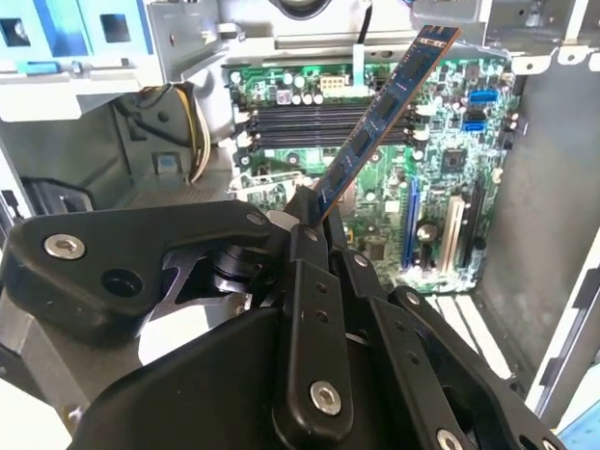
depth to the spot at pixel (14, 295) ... 7 centimetres
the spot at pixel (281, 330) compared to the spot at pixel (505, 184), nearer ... the spot at pixel (281, 330)
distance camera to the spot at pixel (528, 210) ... 32 centimetres
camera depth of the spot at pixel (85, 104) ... 19 centimetres
